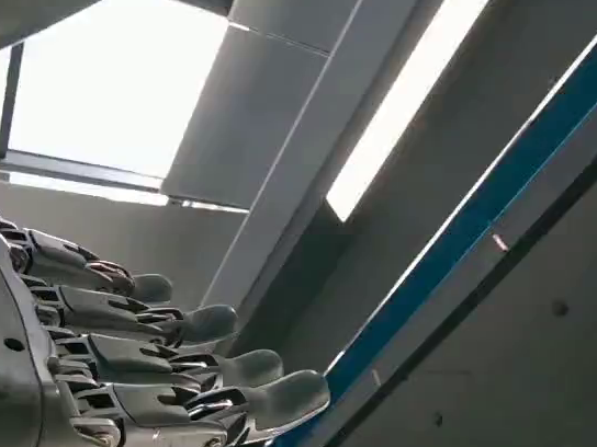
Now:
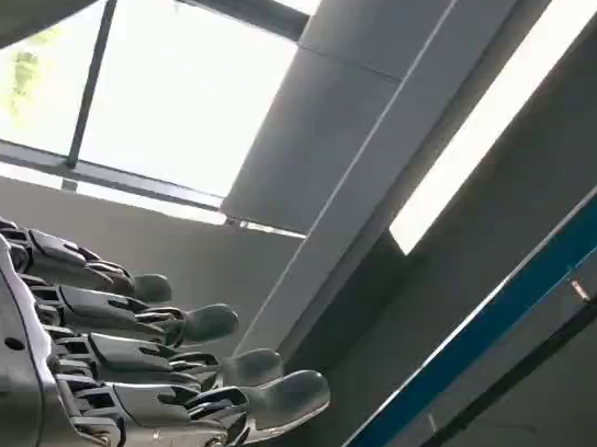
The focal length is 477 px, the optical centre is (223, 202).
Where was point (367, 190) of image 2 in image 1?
[304, 162]
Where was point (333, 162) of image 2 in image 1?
[269, 137]
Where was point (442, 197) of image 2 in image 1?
[373, 165]
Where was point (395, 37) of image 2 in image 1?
[322, 10]
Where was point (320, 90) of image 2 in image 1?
[253, 65]
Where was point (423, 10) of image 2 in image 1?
out of view
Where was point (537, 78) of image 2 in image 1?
[452, 46]
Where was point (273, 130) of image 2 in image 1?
[209, 108]
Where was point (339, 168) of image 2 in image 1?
[276, 142]
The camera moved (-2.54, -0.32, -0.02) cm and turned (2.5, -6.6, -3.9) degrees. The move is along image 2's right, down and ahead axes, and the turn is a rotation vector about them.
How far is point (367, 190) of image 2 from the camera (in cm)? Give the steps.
Match in image 1: (304, 162)
Lens distortion: small
Without the rotation = (304, 162) rotated by (-2.5, 6.6, 3.9) degrees = (364, 190)
Shift in x = 364 − 367 = -3 px, too small to triangulate
Depth ≈ 346.5 cm
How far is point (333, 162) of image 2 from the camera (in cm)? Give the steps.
Match in image 1: (269, 137)
Lens distortion: small
Without the rotation = (269, 137) rotated by (-2.5, 6.6, 3.9) degrees = (329, 162)
Shift in x = 329 − 333 = -4 px, too small to triangulate
Depth ≈ 332.4 cm
